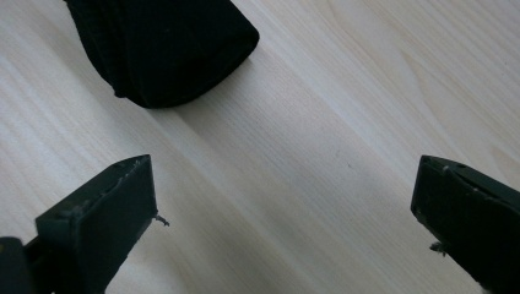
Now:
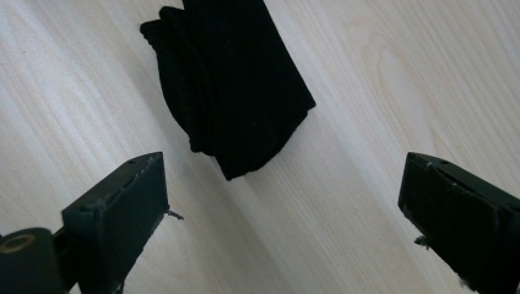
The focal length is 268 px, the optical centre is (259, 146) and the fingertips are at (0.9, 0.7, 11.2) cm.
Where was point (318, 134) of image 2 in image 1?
[274, 75]
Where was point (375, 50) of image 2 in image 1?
out of view
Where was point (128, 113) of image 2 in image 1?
[50, 84]
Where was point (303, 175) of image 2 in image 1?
[266, 121]
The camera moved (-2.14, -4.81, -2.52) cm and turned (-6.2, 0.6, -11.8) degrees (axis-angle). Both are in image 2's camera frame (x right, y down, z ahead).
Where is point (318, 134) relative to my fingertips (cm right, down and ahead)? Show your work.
Match in image 1: (274, 75)
Lens distortion: small
Without the rotation = (274, 75) rotated by (6.2, -0.6, 11.8) degrees = (289, 48)
Disparity in y = 48 − 134 = -86 px
Pixels from centre = 48 − 146 = -98 px
Depth = (focal length × move down − pixels from centre × move ahead) / disparity = (268 × (-4.81) − (-98) × (-2.52)) / (-86) = (-1289.08 − 246.96) / (-86) = -1536.04 / (-86) = 17.9 cm
Right of the camera = (x − centre x) × depth / focal length = (318 − 259) × 17.9 / 268 = 3.9 cm
Down from the camera = (y − centre y) × depth / focal length = (134 − 146) × 17.9 / 268 = -0.8 cm
Offset = (right, down, depth) − fingertips = (3.9, -0.8, 17.9) − (0.9, 0.7, 11.2) = (3.0, -1.5, 6.7) cm
Between the fingers? no
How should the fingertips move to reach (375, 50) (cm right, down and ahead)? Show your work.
Match in image 1: out of view, so can't triangulate
Depth by eye ≈ 19.2 cm
Right of the camera = (x − centre x) × depth / focal length = (375 − 259) × 19.2 / 268 = 8.3 cm
Down from the camera = (y − centre y) × depth / focal length = (50 − 146) × 19.2 / 268 = -6.9 cm
Offset = (right, down, depth) − fingertips = (8.3, -6.9, 19.2) − (0.9, 0.7, 11.2) = (7.4, -7.6, 8.0) cm
Between the fingers? no
